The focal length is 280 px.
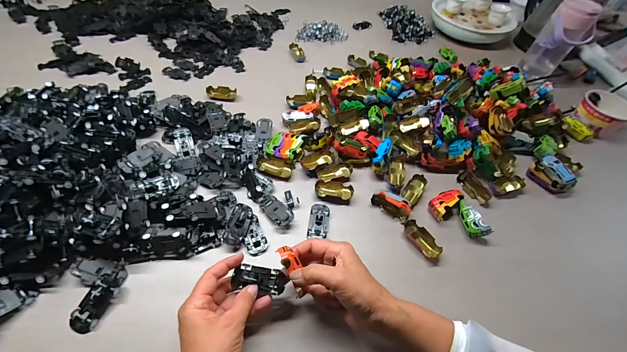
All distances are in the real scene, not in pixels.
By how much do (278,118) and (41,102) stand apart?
1.412ft

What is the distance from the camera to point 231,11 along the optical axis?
0.86m

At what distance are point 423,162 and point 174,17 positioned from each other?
743 millimetres

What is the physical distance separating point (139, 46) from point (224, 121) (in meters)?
0.38

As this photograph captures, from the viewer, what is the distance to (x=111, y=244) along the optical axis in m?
0.38

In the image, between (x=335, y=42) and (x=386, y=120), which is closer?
(x=386, y=120)

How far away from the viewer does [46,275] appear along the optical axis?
1.167 feet

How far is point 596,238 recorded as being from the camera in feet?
1.80

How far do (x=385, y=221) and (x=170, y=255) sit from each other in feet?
1.09

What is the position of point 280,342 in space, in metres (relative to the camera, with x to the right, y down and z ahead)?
(-0.040, 0.202, 0.341)

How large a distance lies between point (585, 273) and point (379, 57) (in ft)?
2.17

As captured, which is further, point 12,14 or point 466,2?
point 466,2

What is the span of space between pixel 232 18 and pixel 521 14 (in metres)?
0.91

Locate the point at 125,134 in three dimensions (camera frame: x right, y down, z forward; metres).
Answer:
(-0.322, -0.071, 0.482)

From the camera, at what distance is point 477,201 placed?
0.50 m

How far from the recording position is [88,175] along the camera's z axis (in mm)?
403

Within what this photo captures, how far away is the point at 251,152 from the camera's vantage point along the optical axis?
50.5cm

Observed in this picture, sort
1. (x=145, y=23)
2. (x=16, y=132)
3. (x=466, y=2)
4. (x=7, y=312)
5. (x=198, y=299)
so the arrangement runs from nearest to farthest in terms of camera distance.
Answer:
(x=198, y=299)
(x=7, y=312)
(x=16, y=132)
(x=145, y=23)
(x=466, y=2)

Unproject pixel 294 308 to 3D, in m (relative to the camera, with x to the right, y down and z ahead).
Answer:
(-0.025, 0.174, 0.370)

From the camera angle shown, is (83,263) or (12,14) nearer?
(83,263)

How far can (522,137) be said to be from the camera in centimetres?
55.8

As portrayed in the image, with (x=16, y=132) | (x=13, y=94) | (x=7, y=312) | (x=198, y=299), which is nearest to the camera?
(x=198, y=299)

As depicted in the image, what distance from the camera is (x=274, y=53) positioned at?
2.449ft
